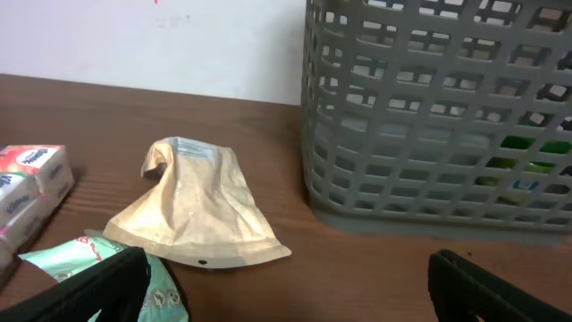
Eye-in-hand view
Is point 1,245 set back farther from the camera than point 388,240? (Y/N) N.
How much distance separates the camera from point 535,70? A rough figure will do. About 8 inches.
What's the range from the camera to point 519,123? A rough figure will do. About 10 inches.
What's the distance to point 539,157 from the camera position? A rough figure will do. About 10 inches.
In this image, is point 12,161 over 5 inches away from the camera? (Y/N) Y.
